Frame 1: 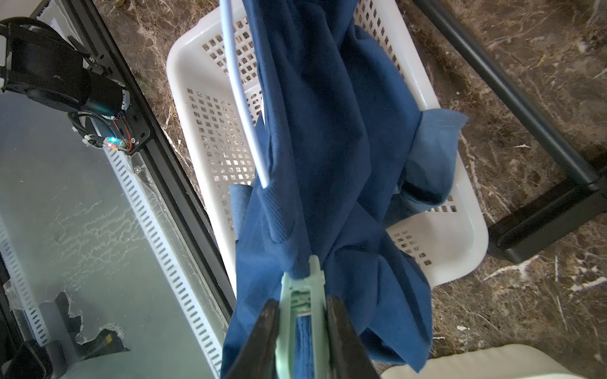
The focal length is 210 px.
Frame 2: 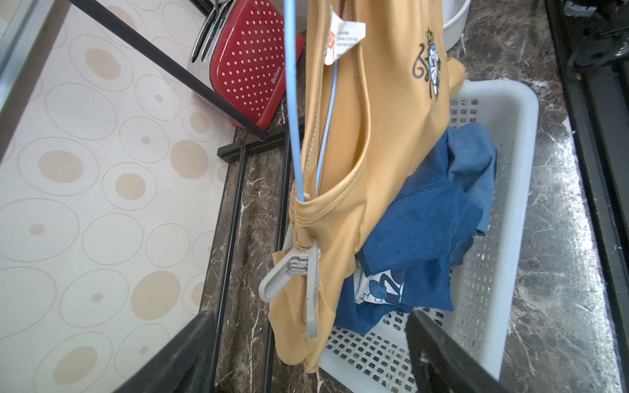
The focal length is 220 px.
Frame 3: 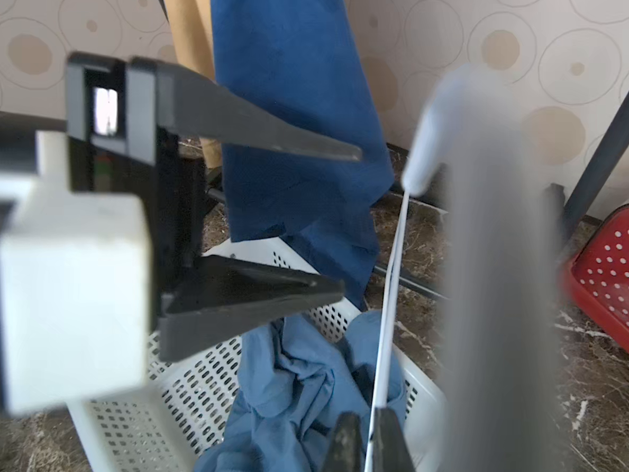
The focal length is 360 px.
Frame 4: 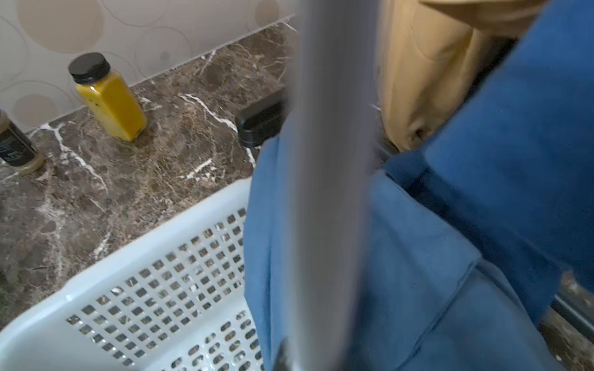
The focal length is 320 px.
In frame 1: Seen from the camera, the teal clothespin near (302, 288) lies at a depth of 95 mm.
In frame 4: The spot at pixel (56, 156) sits 461 mm from the camera.
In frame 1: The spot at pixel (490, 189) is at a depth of 281 mm.
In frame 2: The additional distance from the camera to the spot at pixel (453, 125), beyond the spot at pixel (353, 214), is 125 mm.
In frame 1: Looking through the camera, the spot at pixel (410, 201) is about 244 mm away.
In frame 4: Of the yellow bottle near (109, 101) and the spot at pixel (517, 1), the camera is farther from the yellow bottle near (109, 101).
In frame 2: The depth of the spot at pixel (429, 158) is 238 mm.
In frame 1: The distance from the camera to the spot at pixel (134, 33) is 413 mm.
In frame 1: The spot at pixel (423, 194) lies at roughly 223 mm from the camera.
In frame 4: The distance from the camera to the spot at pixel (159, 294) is 271 mm.
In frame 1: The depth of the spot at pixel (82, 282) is 435 mm.
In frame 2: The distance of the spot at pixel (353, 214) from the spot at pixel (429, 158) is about 126 mm.
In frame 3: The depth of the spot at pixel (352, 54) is 201 mm.
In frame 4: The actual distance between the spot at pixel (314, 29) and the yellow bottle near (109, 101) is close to 421 mm.
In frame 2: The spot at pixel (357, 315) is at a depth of 282 mm.
